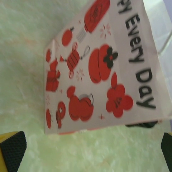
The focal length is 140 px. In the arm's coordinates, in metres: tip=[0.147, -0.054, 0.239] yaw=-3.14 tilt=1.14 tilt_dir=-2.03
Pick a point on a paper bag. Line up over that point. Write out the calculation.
Paper bag: pixel (105, 68)
Going straight down, the gripper lands at: (3, 141)
Error right in the picture ≈ 0.058 m
Error up in the picture ≈ 0.091 m
Picture right, in the arm's axes = (cos(yaw), sin(yaw)) = (cos(-3.14), sin(-3.14)) = (-1.000, -0.002)
Picture up, in the arm's axes = (-sin(yaw), cos(yaw)) = (0.002, -1.000)
Move = error right × picture right + error up × picture up = 0.058 × (-1.000, -0.002) + 0.091 × (0.002, -1.000) = (-0.058, -0.091) m
Target = tip + move = (0.147, -0.054) + (-0.058, -0.091) = (0.089, -0.145) m
Distance to move = √((-0.058)² + (-0.091)²) = 0.108 m
Lined up to begin with (within 0.02 m)? 0.108 ≥ 0.02, so no
